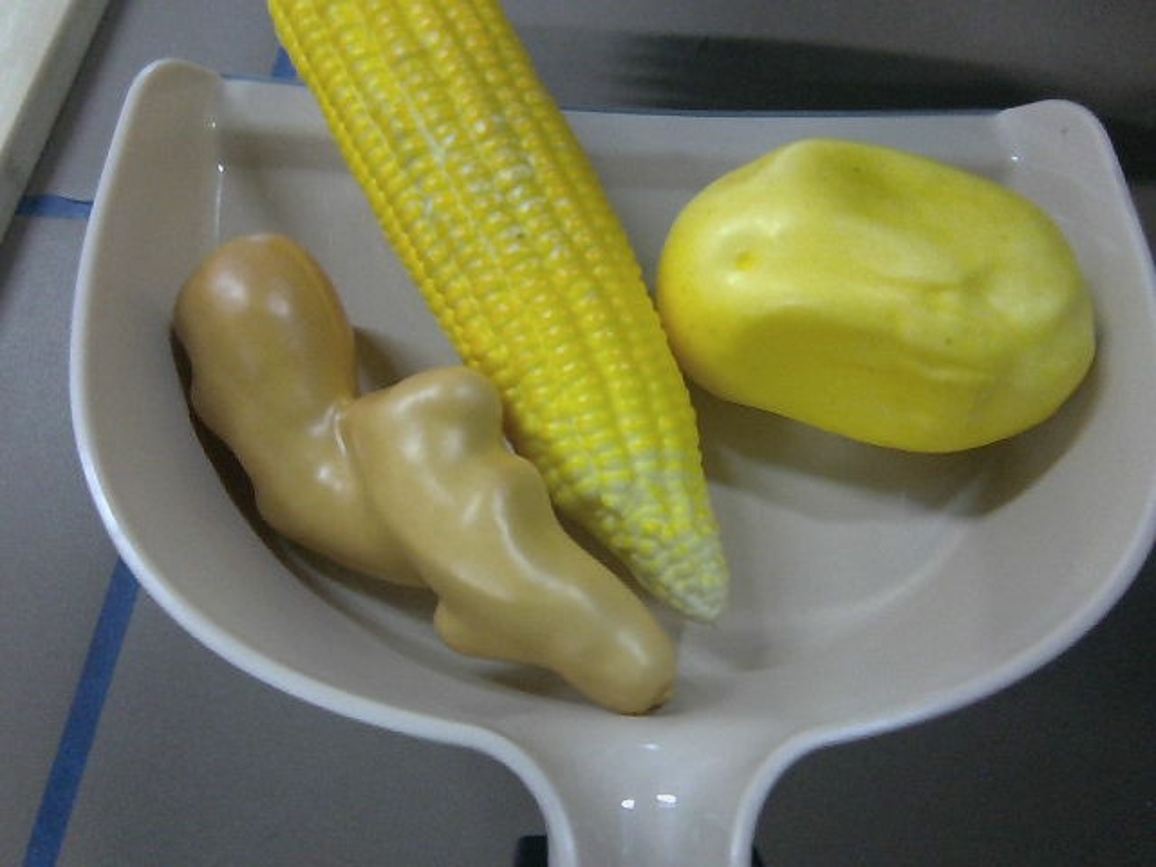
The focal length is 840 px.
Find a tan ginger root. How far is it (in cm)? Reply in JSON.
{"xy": [400, 479], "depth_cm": 16.0}
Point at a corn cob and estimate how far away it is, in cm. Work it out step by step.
Position in the image: (466, 161)
Edge pixels: (448, 334), (624, 234)
Size in the image = √((624 - 448)² + (334 - 234)²) = 202 px
Actual size ≈ 4.5 cm
Depth = focal length × actual size / size in the image = 840 × 4.5 / 202 = 18.7 cm
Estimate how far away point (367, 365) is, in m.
0.216
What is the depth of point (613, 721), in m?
0.153
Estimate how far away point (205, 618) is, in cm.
14.3
